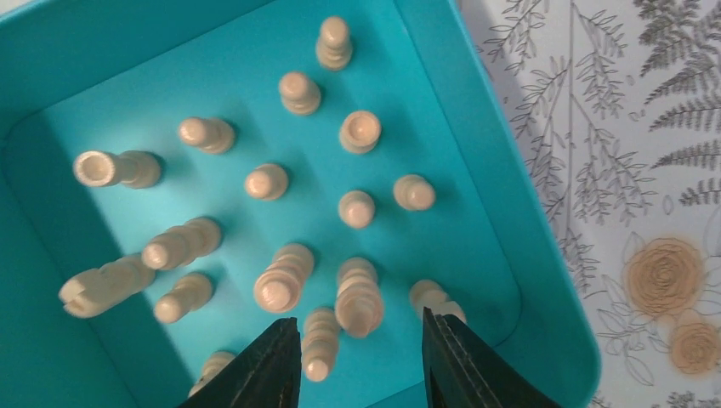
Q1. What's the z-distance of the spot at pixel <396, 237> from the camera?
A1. 0.166 m.

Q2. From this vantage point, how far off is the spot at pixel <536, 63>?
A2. 0.164 m.

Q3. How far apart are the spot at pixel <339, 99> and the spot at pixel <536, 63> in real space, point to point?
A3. 0.090 m.

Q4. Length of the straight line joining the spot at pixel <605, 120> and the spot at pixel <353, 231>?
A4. 0.128 m.

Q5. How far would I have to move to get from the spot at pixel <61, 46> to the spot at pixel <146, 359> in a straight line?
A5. 0.131 m.

